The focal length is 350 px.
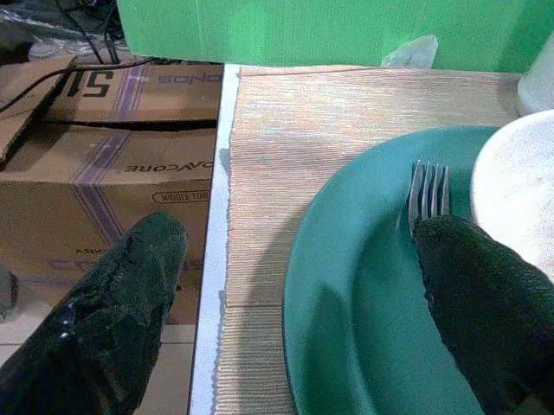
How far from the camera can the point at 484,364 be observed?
0.070 metres

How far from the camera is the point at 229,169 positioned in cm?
20.7

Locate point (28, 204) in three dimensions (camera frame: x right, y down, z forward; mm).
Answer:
(-388, 5, 541)

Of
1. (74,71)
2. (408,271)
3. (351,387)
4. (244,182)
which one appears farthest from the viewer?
(74,71)

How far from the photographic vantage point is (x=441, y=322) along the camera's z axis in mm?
86

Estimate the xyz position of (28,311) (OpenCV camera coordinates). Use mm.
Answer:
(-643, 284, 893)

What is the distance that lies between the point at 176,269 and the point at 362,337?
3.33 inches

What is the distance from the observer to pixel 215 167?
0.208 metres

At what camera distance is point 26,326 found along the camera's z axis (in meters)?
0.869

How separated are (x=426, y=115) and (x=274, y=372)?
0.203 meters

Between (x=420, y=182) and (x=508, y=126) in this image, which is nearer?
(x=508, y=126)

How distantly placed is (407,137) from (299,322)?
111 mm

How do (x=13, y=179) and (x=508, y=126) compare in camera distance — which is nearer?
(x=508, y=126)

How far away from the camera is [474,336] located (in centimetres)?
7.3

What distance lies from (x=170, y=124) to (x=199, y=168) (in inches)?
5.50

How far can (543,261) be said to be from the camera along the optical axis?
0.149 metres

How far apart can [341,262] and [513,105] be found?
0.201 m

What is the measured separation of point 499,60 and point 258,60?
192 millimetres

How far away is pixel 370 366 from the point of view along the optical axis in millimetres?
131

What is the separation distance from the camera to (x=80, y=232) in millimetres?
580

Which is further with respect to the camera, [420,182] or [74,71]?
[74,71]

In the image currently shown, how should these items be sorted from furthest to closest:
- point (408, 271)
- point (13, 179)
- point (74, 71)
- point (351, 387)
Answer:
point (74, 71), point (13, 179), point (408, 271), point (351, 387)

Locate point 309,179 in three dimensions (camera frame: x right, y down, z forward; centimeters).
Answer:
(1.8, -1.3, 20.0)
